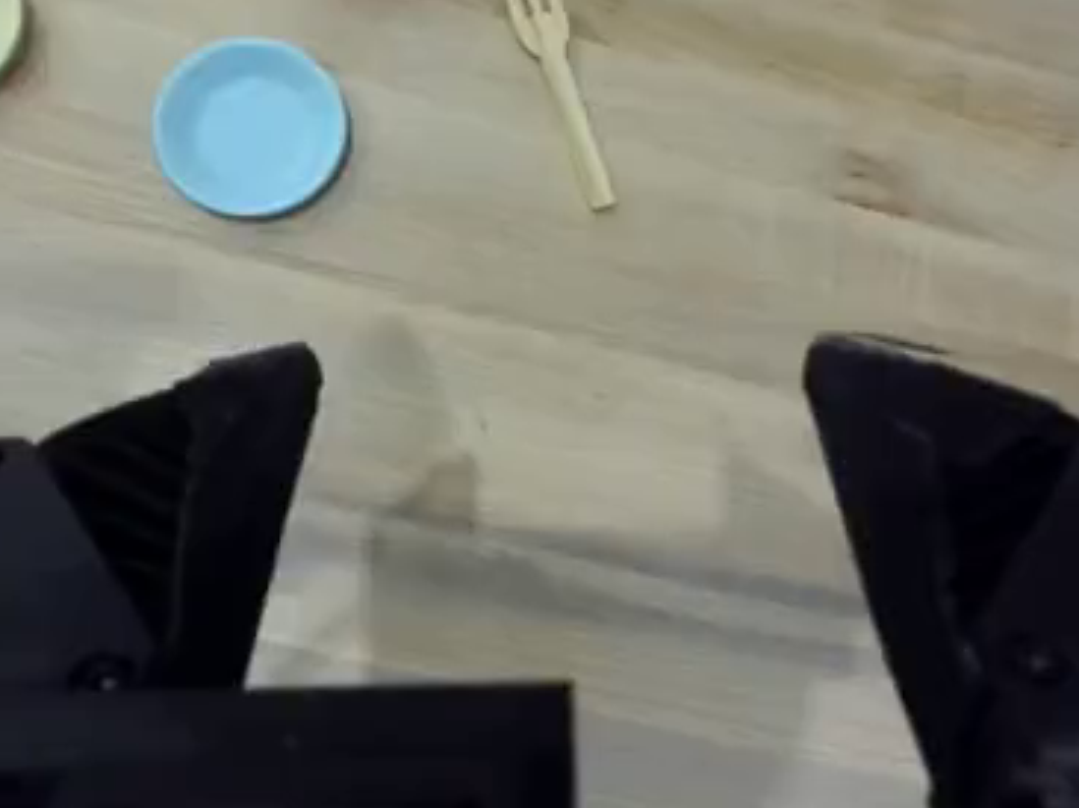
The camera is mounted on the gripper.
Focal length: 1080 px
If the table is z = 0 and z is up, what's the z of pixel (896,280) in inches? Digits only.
0.0
